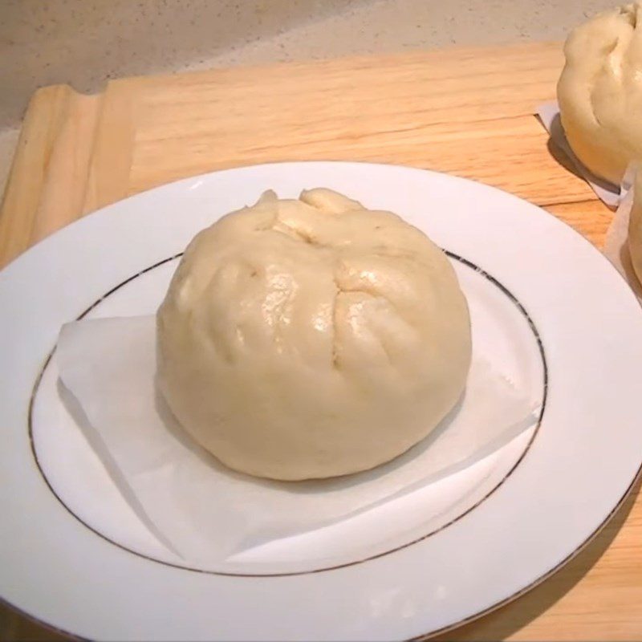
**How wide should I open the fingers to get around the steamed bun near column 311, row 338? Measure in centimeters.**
10.1

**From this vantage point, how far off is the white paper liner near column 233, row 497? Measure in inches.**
17.2

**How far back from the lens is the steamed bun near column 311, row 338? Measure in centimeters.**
42.7

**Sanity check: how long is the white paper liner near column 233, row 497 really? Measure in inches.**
5.8

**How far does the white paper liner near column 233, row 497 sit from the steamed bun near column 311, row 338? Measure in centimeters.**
5.9

